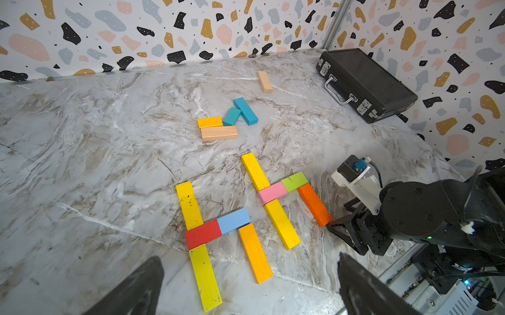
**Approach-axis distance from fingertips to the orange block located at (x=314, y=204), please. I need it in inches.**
~9.5 in.

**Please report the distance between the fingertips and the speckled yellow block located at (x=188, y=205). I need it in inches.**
~10.6 in.

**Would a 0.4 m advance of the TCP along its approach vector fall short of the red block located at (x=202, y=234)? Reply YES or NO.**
NO.

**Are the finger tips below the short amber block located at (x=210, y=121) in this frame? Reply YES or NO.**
YES.

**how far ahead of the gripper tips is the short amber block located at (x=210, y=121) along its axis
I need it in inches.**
~15.1 in.

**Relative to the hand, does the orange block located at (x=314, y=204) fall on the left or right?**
Right.

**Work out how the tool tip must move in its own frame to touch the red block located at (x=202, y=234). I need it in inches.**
Left 3.3 in, then down 6.2 in, then forward 6.5 in.

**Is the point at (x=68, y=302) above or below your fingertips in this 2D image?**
Below.

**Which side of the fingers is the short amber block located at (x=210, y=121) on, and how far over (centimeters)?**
Left 9.9 cm.

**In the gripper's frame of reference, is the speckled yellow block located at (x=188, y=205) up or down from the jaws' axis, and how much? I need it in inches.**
Down 5.1 in.

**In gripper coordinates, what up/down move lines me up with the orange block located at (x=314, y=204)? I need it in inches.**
Down 6.2 in.

